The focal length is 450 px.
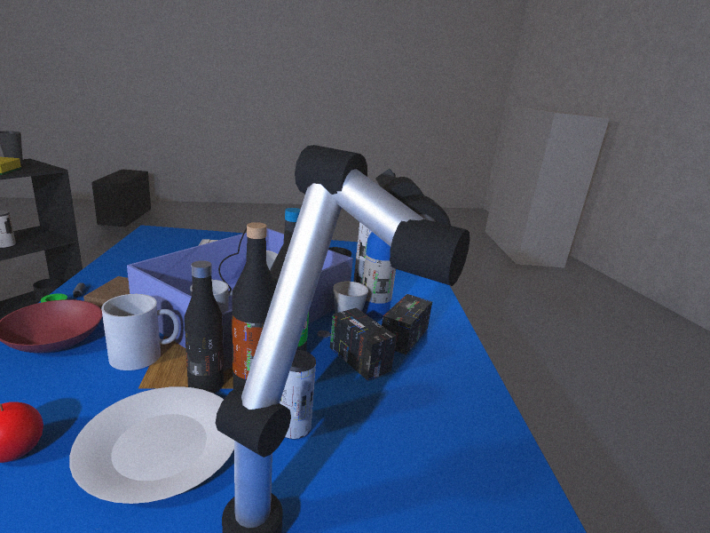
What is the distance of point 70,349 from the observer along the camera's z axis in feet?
2.78

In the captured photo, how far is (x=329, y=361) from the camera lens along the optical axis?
895mm

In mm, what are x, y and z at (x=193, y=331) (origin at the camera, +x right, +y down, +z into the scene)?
(-261, 105, 717)

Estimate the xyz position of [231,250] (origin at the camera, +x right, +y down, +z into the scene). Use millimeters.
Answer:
(-321, -43, 1154)

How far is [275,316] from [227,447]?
295 millimetres

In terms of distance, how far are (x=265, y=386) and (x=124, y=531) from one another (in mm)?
276

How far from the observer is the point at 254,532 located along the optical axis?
0.51 meters

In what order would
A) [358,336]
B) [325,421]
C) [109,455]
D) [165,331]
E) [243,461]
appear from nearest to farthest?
[243,461], [109,455], [325,421], [358,336], [165,331]

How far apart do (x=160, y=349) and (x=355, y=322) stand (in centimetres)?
37.8

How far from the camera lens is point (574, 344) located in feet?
8.06

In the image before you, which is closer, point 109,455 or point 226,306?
point 109,455

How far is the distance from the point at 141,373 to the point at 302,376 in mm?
348

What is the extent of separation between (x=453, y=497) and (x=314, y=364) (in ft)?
0.88

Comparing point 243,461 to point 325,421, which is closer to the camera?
point 243,461

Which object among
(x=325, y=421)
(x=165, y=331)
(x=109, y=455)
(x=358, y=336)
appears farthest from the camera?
(x=165, y=331)

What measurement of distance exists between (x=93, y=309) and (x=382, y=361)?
1.972 feet

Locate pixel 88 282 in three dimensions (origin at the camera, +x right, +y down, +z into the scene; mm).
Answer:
(-660, 38, 1103)

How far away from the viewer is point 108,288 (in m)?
1.01

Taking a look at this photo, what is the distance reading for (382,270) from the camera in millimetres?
1028

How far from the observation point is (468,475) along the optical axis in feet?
2.17

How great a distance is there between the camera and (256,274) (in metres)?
0.70

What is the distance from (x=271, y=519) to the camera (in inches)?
20.80
